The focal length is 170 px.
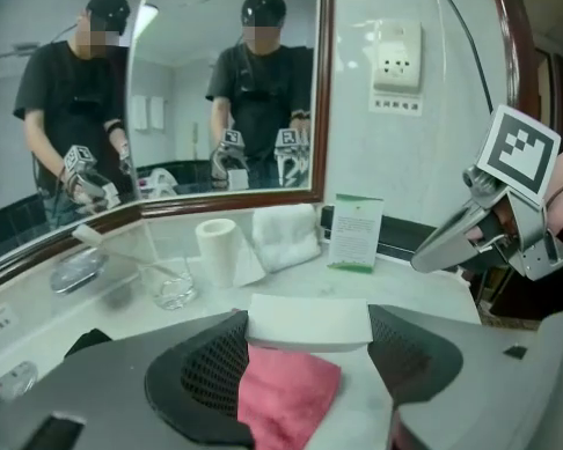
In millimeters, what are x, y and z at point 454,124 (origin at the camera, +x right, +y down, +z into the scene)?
(299, -181, 192)

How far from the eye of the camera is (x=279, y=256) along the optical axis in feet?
1.105

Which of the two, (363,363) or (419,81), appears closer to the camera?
(363,363)

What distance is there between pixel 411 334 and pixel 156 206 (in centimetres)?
39.0

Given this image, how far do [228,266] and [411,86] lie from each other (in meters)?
0.444

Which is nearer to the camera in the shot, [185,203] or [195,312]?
[195,312]

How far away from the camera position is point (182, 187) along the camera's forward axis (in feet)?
1.027

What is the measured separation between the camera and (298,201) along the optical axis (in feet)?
1.224

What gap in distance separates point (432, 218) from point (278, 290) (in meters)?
0.329

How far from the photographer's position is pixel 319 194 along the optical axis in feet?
1.264

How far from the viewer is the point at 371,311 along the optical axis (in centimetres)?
8.2

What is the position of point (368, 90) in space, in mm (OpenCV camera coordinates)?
(160, -260, 258)

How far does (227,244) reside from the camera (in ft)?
0.876

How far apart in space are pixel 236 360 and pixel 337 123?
1.296 ft

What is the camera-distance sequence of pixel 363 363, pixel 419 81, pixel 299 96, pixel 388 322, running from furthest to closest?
1. pixel 299 96
2. pixel 419 81
3. pixel 363 363
4. pixel 388 322

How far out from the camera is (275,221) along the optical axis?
0.338m

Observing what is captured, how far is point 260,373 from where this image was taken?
0.508 ft
